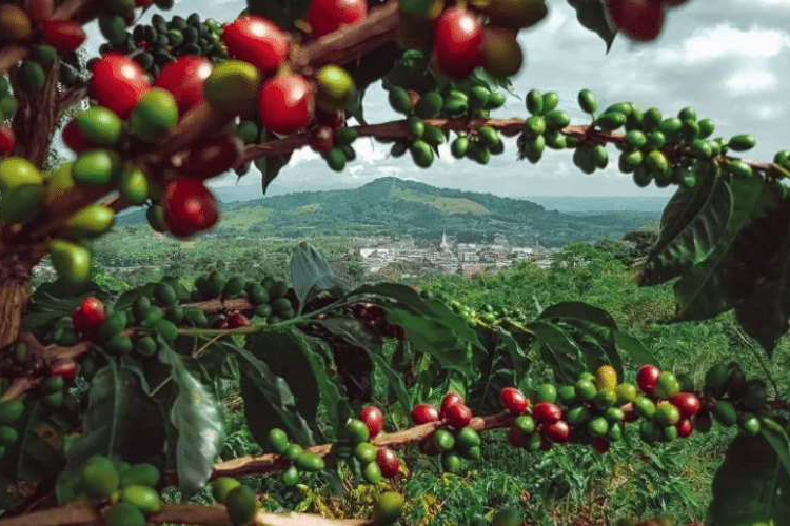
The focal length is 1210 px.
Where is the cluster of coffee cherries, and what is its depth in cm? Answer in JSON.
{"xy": [445, 107], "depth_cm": 68.2}
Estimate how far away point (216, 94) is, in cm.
36.3
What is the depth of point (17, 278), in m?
0.649
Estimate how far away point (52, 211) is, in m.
0.393
